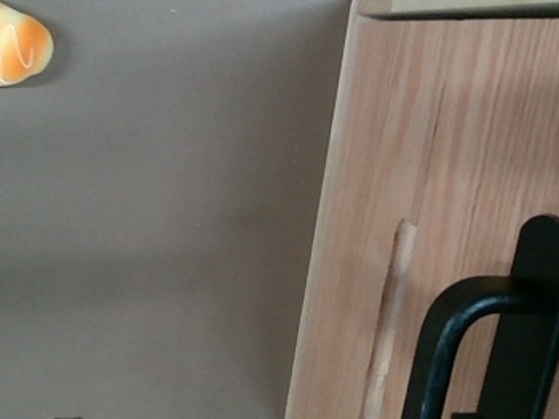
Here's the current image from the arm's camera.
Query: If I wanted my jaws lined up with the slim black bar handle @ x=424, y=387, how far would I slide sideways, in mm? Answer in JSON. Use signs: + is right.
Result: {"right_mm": 48}
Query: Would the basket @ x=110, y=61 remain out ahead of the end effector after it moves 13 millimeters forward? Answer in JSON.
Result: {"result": null}
